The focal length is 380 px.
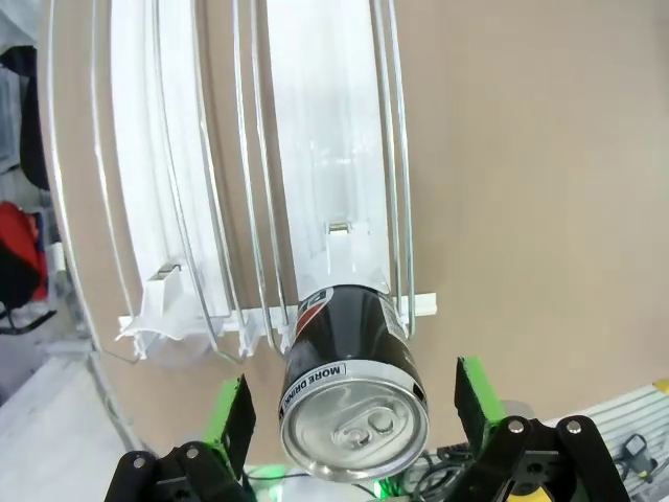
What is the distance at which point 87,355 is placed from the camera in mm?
1297

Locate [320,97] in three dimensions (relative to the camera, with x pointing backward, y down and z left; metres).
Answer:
(-0.217, -0.107, 0.013)

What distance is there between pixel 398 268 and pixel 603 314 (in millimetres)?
200

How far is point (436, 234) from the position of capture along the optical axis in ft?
0.833

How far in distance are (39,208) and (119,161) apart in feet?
3.838

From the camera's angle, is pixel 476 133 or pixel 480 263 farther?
pixel 480 263

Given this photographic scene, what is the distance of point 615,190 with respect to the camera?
0.798 ft

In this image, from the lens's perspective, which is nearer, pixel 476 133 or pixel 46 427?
pixel 476 133

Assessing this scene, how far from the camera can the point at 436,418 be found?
0.309 meters

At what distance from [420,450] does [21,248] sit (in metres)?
1.360

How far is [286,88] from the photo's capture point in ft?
0.704

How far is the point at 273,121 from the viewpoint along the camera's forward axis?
224 millimetres

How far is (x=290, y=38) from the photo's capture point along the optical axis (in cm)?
20.4

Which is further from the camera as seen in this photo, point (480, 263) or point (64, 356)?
point (64, 356)

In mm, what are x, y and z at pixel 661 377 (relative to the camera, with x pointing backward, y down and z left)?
(-312, 123, -369)

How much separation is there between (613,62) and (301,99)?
0.800ft

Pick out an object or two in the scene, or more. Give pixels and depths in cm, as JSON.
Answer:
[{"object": "dispenser rails", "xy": [325, 157], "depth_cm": 23.0}, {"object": "can", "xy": [350, 388], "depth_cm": 12.1}]

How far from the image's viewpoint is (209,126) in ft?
0.737
